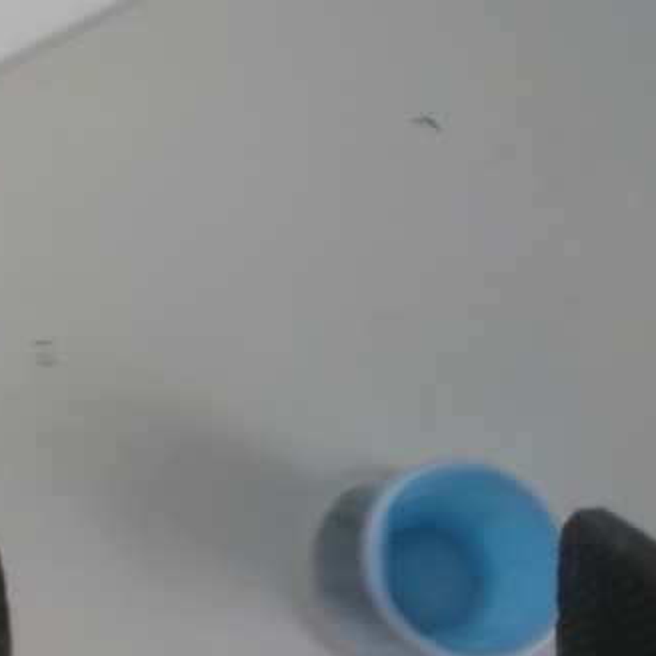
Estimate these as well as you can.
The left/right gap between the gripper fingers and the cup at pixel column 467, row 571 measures 8.3 centimetres to the right.
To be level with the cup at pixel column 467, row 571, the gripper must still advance 22.0 centimetres.
